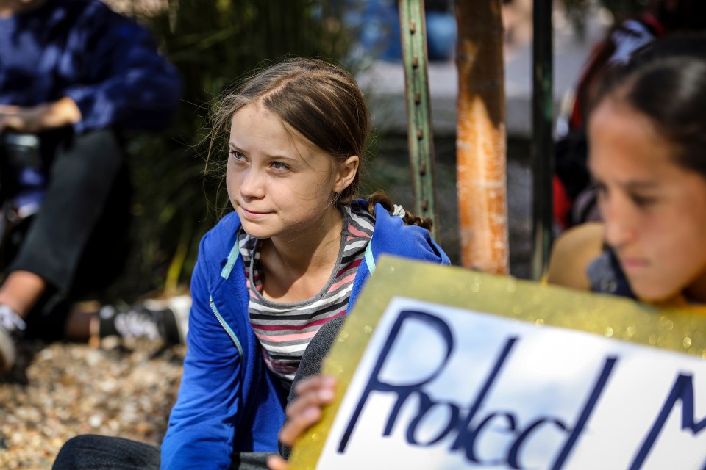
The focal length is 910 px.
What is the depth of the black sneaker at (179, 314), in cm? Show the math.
Opposite edges: (144, 301), (186, 344)
Real size parallel to the image plane ≈ 23.8 cm
Apparent size = sqrt((186 - 144)^2 + (344 - 301)^2) = 60 px
Depth = focal length * real size / apparent size = 910 * 23.8 / 60 = 361.0 cm
